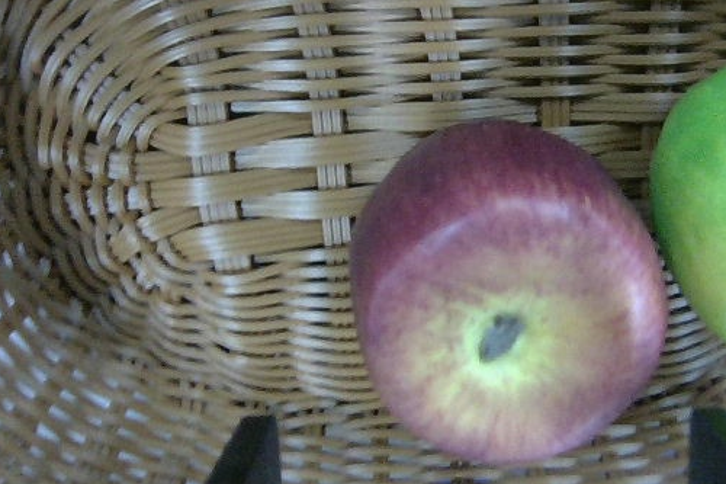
Q: How wide do my fingers need to spread to hold the red apple?
A: roughly 67 millimeters
Q: What depth would a depth sensor at the camera report for the red apple?
A: roughly 139 millimeters
